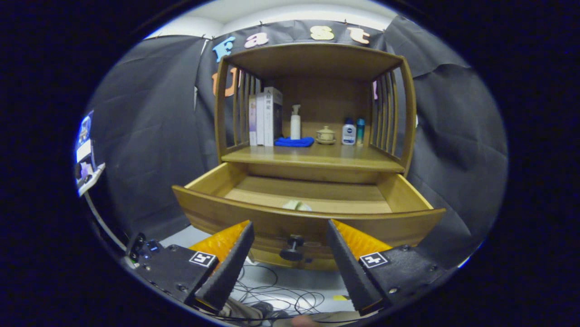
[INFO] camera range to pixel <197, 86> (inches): 33
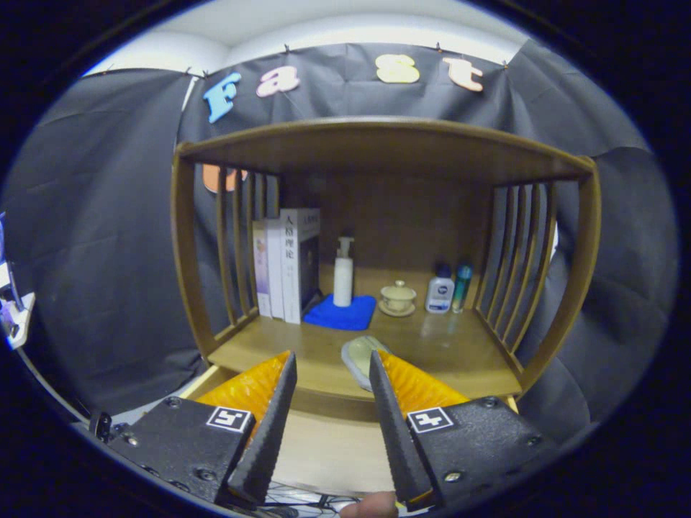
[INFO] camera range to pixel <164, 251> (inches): 34
